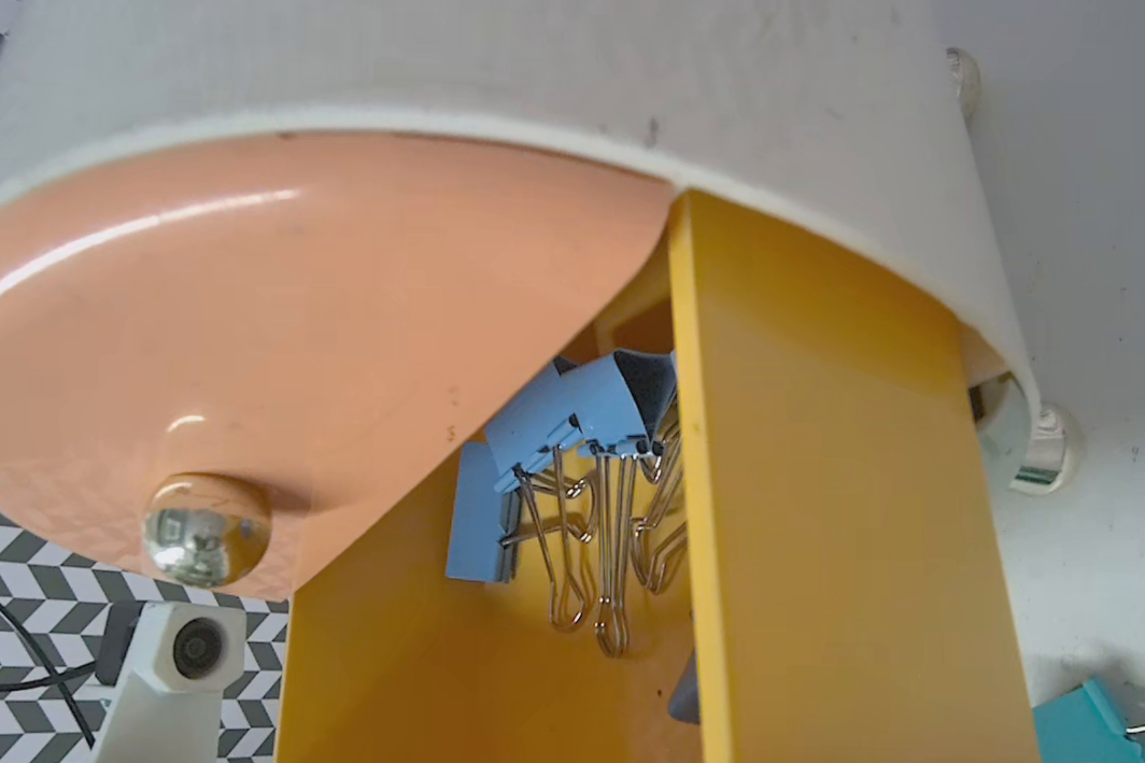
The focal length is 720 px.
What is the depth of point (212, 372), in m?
0.097
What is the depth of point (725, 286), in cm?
8.3
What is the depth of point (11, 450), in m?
0.110
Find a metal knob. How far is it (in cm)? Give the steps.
Pixel: (205, 519)
Endpoints: (197, 587), (214, 477)
Size in the image = √((214 - 197)² + (587 - 477)²) = 111 px
True size ≈ 1.8 cm
Distance = focal length × true size / size in the image = 720 × 1.8 / 111 = 11.7 cm
